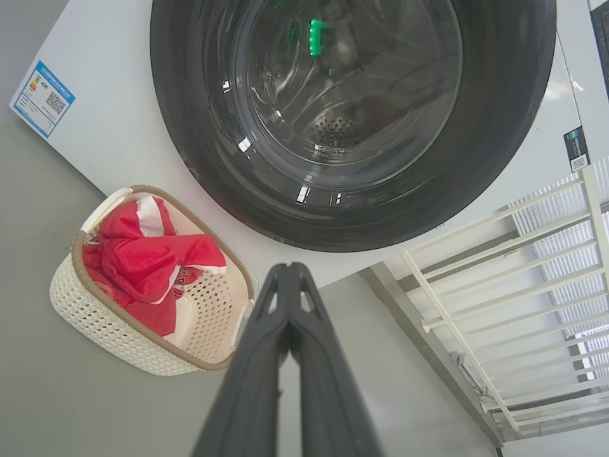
Operator: nearer the camera? the surface at (169, 365) or the surface at (433, 277)
Tell me briefly.
Robot: I'd say the surface at (169, 365).
Operator: nearer the camera? the surface at (557, 201) or the surface at (37, 192)
Tell me briefly.
Robot: I'd say the surface at (37, 192).
Operator: depth of the surface at (97, 405)
Tell me briefly.
Robot: I'd say 0.416 m.
Operator: How far is the surface at (122, 392) from me, looking through this camera? Tell me briefly.
Robot: Depth: 0.451 m.
Operator: What depth does the camera see the surface at (289, 58) at? Tell me briefly.
Robot: It's 0.446 m away.
